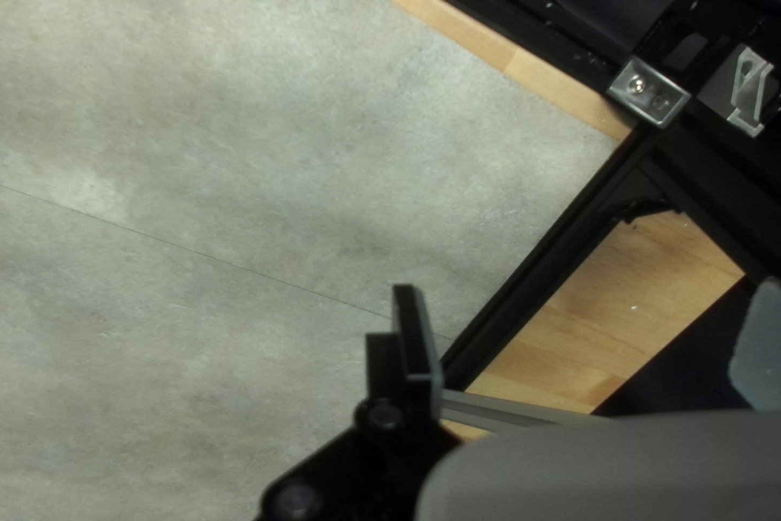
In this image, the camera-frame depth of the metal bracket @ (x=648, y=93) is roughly 0.294 metres.
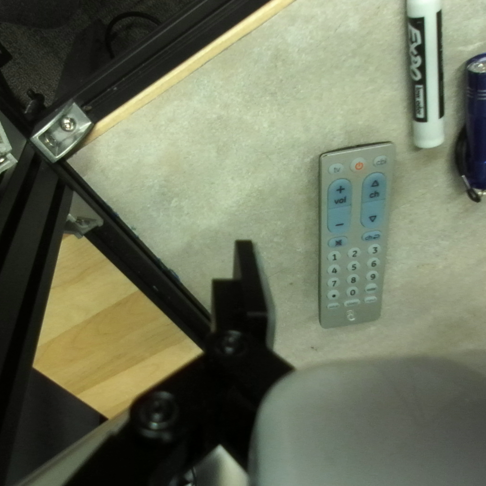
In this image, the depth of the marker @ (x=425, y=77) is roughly 0.278 metres.
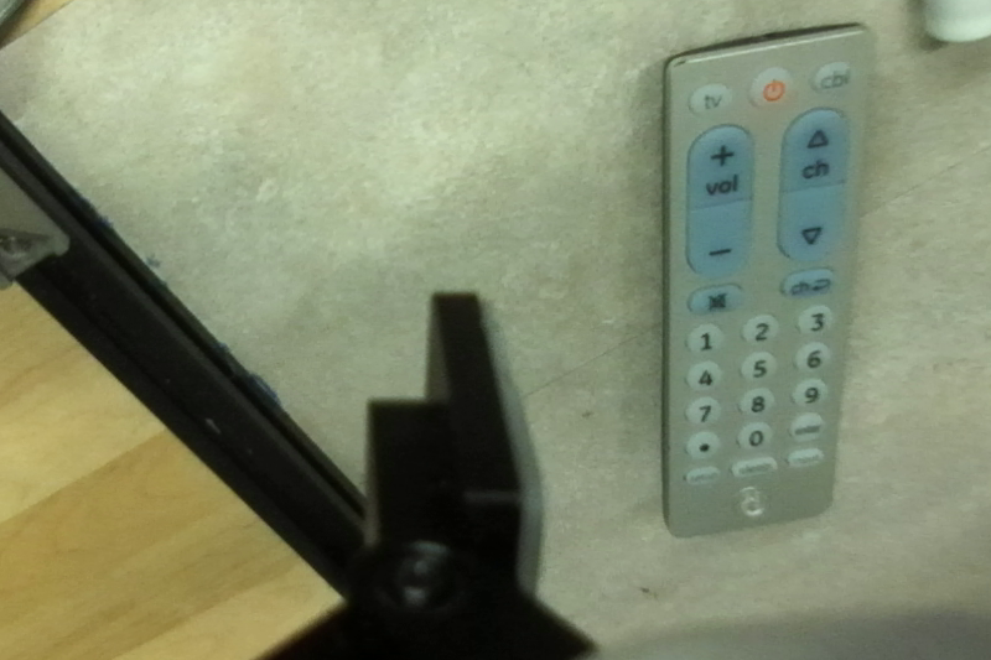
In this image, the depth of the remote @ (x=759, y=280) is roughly 0.335 metres.
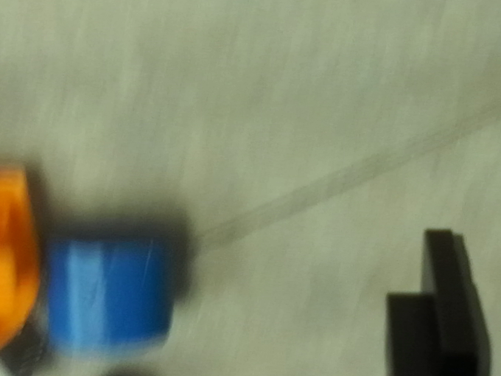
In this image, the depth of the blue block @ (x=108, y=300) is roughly 0.280 metres.
